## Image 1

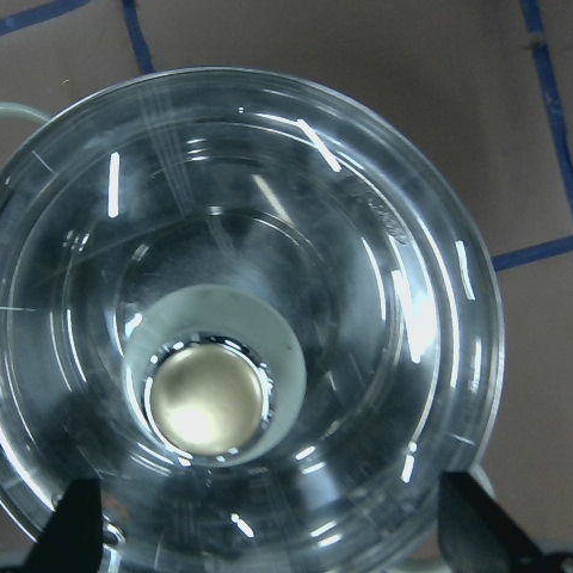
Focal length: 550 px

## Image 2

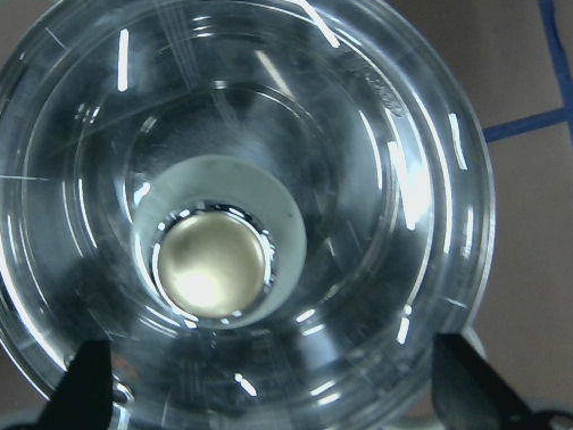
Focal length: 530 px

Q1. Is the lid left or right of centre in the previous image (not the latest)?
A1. right

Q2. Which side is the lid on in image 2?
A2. right

